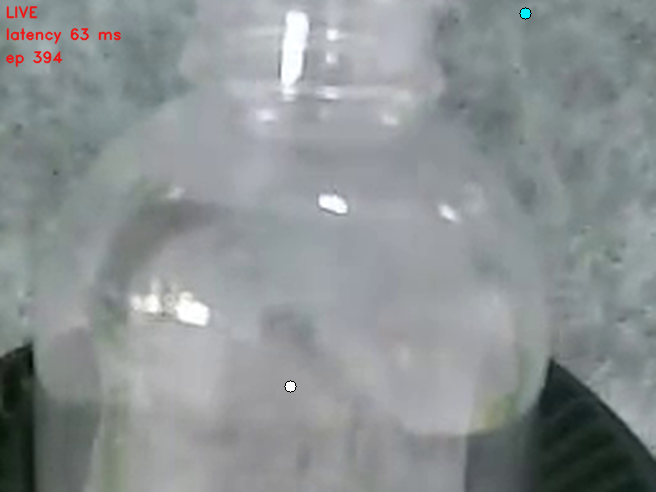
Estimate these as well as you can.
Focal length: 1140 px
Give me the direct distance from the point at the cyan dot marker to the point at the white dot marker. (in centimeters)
5.0 cm
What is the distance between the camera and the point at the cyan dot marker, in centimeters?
12.9 cm
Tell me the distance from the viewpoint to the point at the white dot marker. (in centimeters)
11.2 cm
